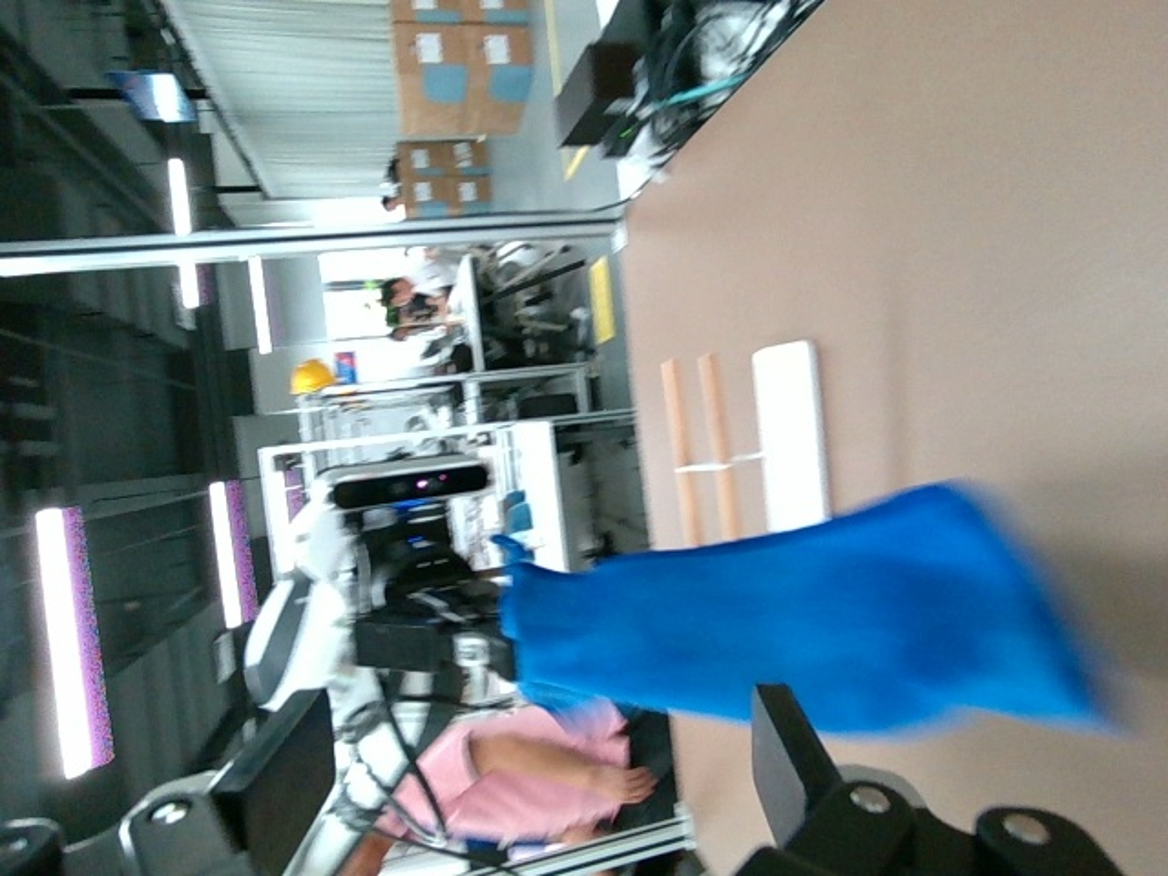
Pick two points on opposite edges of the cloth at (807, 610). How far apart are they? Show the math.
Physical span ≈ 27.1 cm
Opposite edges: (502, 619), (1050, 603)
Span in the image = sqrt((1050 - 502)^2 + (619 - 603)^2) = 548 px
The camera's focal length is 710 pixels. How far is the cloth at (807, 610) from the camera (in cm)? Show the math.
Depth = focal length * physical span / span in the image = 710 * 27.1 / 548 = 35.1 cm
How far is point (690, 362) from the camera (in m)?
1.061
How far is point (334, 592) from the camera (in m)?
0.431
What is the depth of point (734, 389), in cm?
93.5
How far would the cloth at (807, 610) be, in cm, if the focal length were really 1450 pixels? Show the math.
Depth = focal length * physical span / span in the image = 1450 * 27.1 / 548 = 71.7 cm
